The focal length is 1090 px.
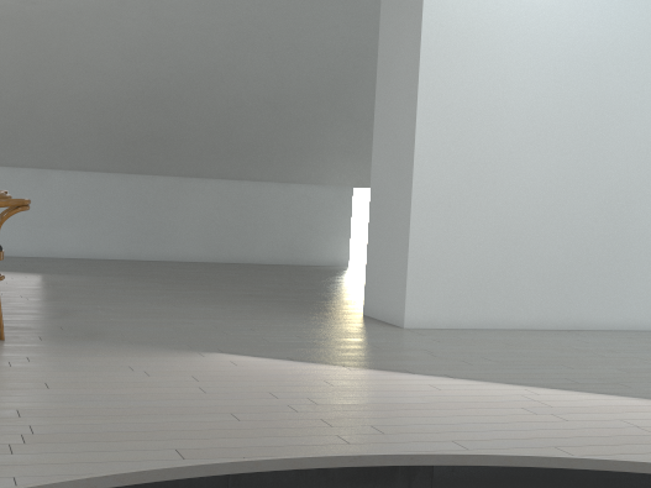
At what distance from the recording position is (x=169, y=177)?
11.7 metres

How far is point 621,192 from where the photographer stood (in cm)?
764

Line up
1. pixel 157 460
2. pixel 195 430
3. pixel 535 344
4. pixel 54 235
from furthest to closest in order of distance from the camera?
1. pixel 54 235
2. pixel 535 344
3. pixel 195 430
4. pixel 157 460

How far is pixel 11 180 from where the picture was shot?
11.1m

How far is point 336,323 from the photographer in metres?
7.20

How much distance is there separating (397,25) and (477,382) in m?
3.06

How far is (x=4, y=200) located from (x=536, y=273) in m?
3.53

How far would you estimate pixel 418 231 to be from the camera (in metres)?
7.12

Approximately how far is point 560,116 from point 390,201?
1292 millimetres

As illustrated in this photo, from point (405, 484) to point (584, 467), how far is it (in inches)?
24.9

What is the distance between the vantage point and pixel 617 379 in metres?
5.53

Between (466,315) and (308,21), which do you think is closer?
(466,315)

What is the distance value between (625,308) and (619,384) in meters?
2.43

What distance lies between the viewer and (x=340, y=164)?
12.0 metres

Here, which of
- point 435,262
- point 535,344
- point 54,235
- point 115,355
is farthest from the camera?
point 54,235

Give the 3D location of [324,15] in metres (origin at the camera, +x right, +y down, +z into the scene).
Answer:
(-0.01, -2.09, 9.96)

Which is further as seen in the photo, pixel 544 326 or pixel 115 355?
pixel 544 326

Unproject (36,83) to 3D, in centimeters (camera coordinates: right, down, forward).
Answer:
(-268, -149, 1010)

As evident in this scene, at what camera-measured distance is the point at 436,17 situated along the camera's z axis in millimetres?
7056

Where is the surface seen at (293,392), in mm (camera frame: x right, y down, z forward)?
(-138, 634, 4706)

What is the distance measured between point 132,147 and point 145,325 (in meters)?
4.92

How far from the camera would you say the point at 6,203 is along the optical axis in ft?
18.4

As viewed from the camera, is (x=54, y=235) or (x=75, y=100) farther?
(x=54, y=235)
